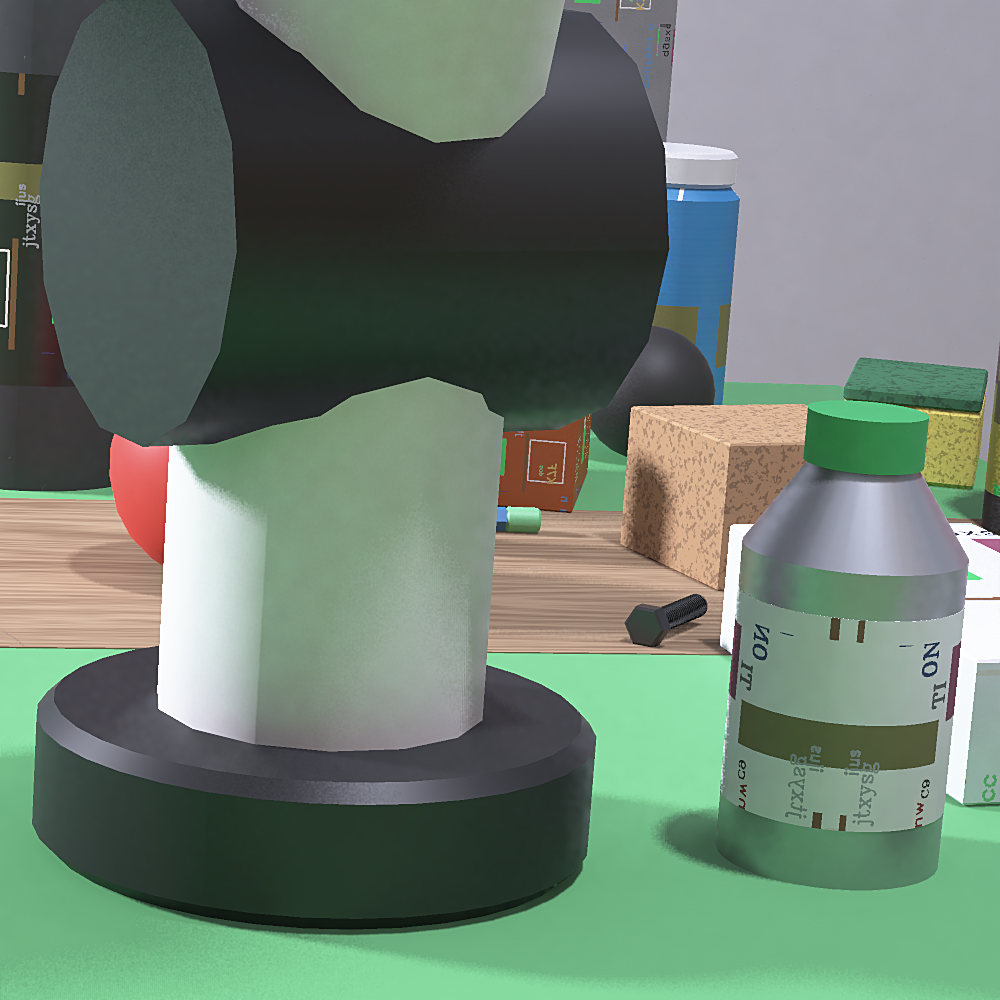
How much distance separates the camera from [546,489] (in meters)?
1.18

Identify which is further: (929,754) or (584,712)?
(584,712)

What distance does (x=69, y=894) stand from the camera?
715 millimetres

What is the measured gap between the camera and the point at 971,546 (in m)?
0.97

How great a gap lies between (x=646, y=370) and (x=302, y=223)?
2.006 ft

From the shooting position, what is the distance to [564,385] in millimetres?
733

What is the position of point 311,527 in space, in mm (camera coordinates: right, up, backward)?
(-43, -6, -711)

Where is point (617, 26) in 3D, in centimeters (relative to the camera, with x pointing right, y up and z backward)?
(5.3, 21.5, -140.2)

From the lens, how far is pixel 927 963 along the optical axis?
710 millimetres

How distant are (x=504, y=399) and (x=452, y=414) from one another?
0.056 feet

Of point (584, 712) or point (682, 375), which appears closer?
point (584, 712)

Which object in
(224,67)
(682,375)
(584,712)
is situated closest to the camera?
(224,67)

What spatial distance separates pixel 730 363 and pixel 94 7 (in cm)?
347.1

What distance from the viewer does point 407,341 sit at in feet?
2.28

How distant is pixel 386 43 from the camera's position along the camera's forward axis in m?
0.68

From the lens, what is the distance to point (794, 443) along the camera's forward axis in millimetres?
1069

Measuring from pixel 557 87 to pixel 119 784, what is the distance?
19.0 centimetres

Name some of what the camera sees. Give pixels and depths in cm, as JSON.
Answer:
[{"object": "bottle", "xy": [845, 662], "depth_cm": 74.7}]
